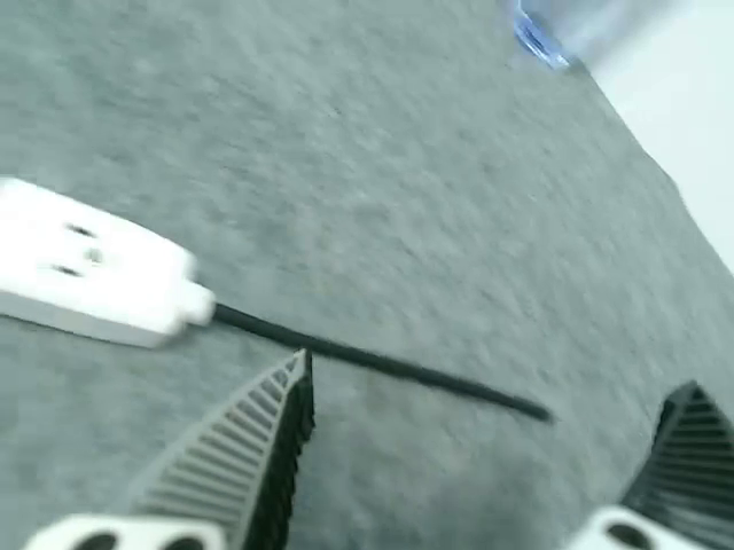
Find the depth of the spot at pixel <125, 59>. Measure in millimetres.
184 mm
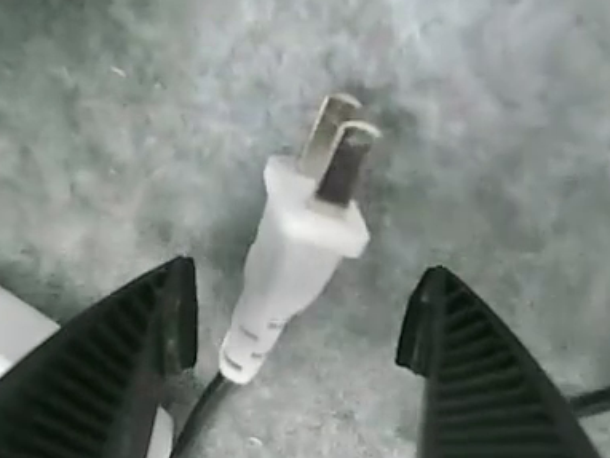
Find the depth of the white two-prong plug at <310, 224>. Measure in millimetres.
120 mm
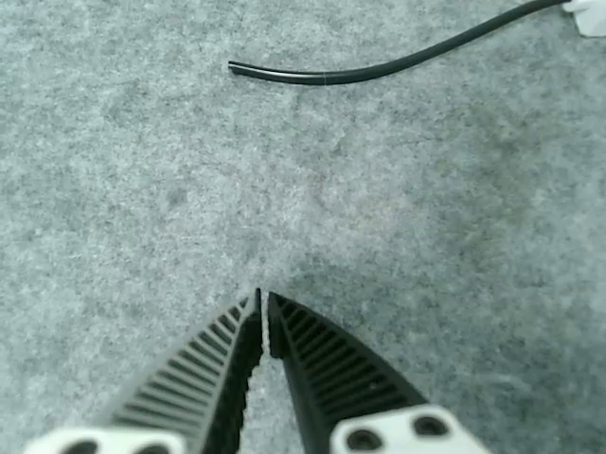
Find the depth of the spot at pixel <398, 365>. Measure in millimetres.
146 mm
